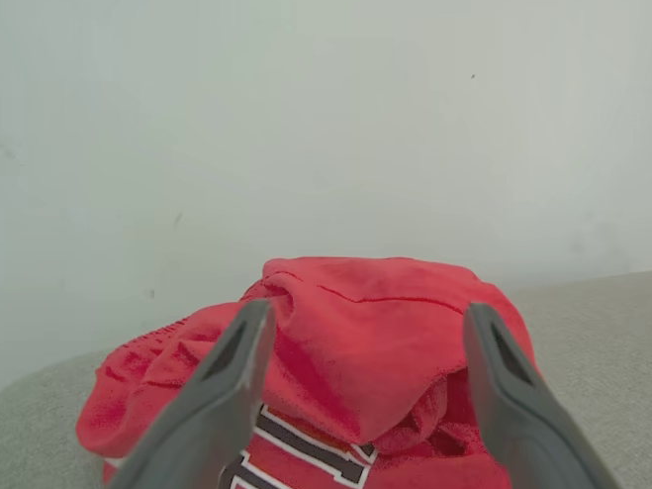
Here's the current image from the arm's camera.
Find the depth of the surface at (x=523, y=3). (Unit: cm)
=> 61.5 cm.
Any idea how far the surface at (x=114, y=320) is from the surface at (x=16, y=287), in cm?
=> 10.6 cm.
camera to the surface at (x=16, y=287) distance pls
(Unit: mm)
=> 536 mm.
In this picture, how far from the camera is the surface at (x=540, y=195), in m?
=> 0.766 m.
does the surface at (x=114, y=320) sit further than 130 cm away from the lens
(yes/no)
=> No.
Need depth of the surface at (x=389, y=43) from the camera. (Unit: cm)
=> 57.7 cm.
